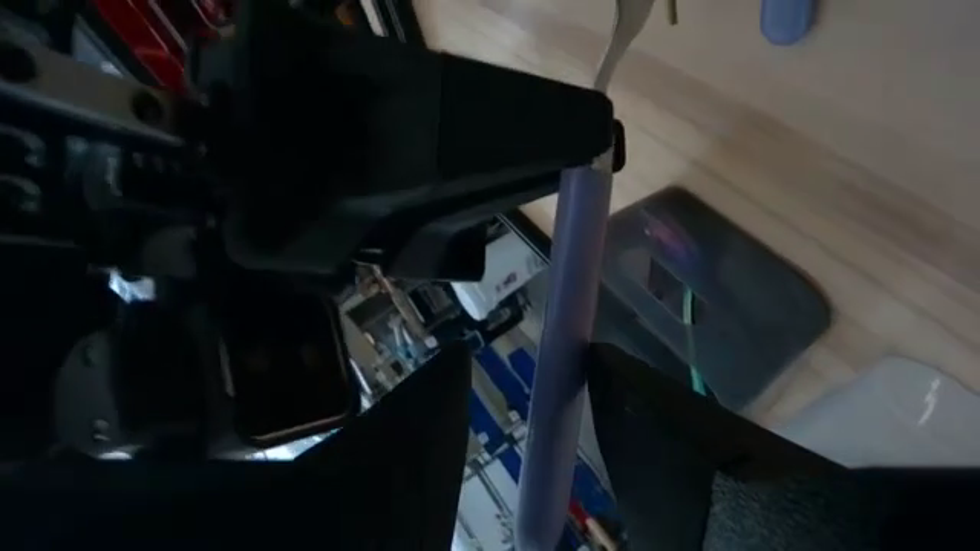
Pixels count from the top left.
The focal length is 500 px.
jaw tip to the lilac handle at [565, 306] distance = 0.6in
